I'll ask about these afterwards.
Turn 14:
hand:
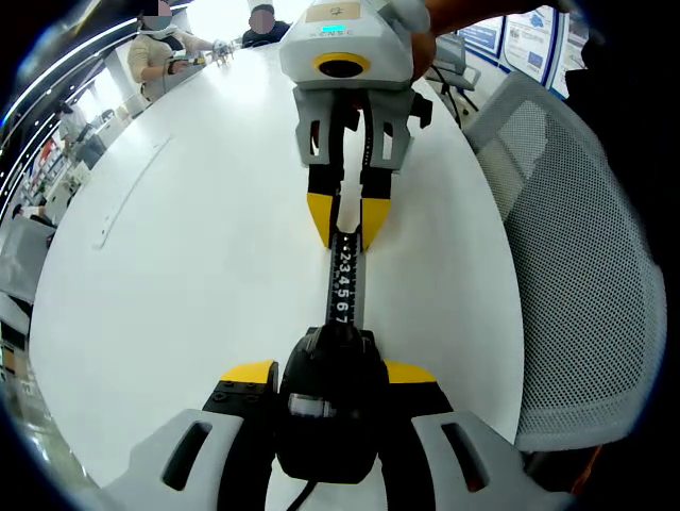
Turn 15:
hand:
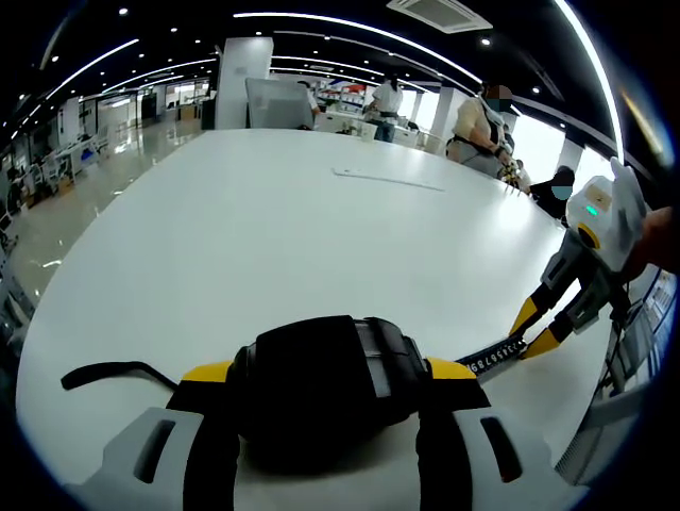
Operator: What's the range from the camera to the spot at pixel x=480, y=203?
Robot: ~22.0 inches
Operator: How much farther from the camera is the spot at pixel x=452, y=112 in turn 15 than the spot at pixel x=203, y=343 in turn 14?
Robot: 160.3 inches
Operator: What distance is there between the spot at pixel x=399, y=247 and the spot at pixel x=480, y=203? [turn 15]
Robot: ~18.6 inches
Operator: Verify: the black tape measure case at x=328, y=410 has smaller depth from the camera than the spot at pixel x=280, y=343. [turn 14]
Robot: yes
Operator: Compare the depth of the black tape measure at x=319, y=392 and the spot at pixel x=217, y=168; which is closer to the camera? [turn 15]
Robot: the black tape measure at x=319, y=392
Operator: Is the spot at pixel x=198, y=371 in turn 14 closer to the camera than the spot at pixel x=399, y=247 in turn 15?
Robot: yes
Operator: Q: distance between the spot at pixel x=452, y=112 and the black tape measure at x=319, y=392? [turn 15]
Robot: ~252.9 inches
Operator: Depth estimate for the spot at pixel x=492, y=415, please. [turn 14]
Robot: ~4.9 inches
